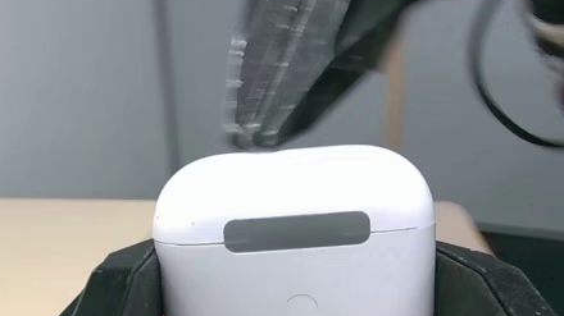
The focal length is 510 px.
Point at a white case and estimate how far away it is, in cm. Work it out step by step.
Position in the image: (294, 257)
Edges: (162, 276), (434, 255)
Size in the image = sqrt((434 - 162)^2 + (276 - 255)^2) = 273 px
Physical size ≈ 4.9 cm
Distance = focal length * physical size / size in the image = 510 * 4.9 / 273 = 9.2 cm
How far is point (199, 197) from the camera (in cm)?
8.8
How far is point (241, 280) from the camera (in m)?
0.089
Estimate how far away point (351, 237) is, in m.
0.088
